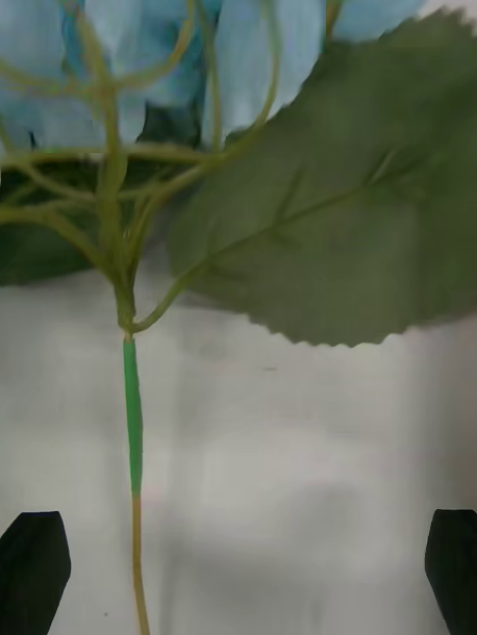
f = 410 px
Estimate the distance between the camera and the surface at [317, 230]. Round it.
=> It's about 12 cm away.
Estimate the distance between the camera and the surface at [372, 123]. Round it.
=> It's about 12 cm away.
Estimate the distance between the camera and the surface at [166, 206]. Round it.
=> It's about 12 cm away.
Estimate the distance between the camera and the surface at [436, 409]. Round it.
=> It's about 13 cm away.
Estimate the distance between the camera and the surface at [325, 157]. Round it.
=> It's about 12 cm away.
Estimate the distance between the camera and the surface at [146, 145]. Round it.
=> It's about 11 cm away.
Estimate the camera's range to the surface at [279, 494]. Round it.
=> 13 cm or so.
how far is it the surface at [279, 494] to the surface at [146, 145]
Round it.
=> Looks like 11 cm.
